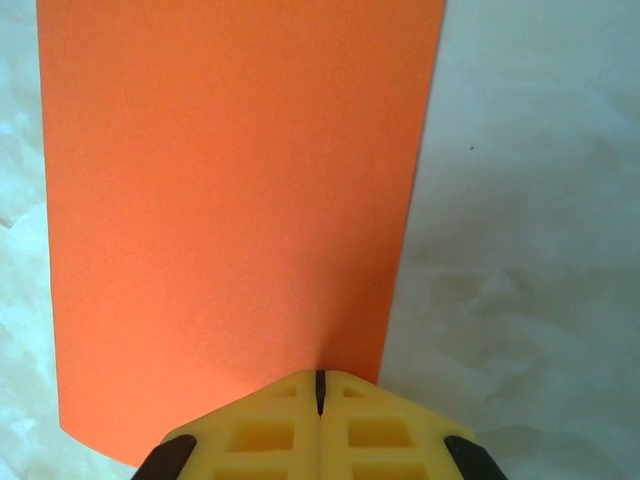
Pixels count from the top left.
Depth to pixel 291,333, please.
around 0.093m

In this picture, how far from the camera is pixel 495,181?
around 0.071m

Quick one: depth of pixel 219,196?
around 0.092m

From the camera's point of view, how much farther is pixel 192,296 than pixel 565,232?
around 0.033m

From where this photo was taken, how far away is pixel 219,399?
around 0.106m

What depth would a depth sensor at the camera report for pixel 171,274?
around 0.102m

